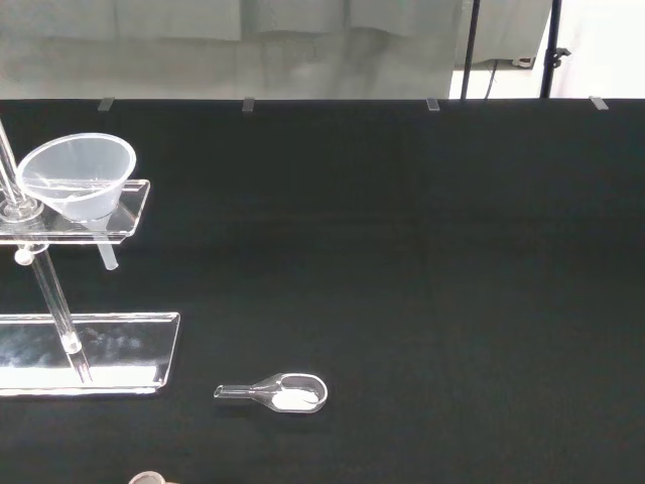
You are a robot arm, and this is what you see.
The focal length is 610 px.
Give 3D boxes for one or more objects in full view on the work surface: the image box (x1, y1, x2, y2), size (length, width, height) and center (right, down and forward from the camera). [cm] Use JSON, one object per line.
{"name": "clear plastic scoop", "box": [214, 373, 328, 413], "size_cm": [10.6, 3.0, 1.5], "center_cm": [-4.9, 14.5, 58.7]}

